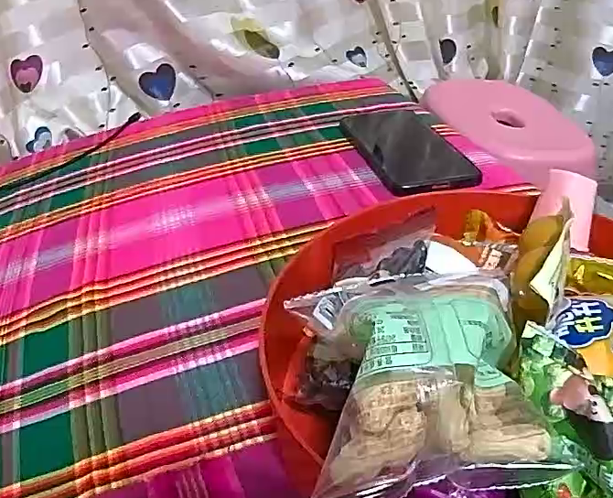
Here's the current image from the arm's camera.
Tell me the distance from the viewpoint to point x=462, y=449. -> 155 millimetres
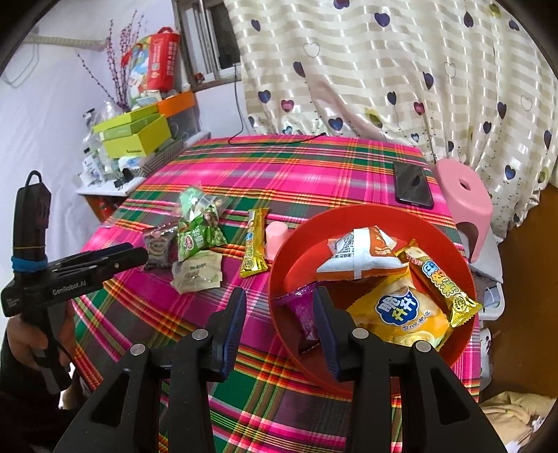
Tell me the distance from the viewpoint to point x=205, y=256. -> 279 millimetres
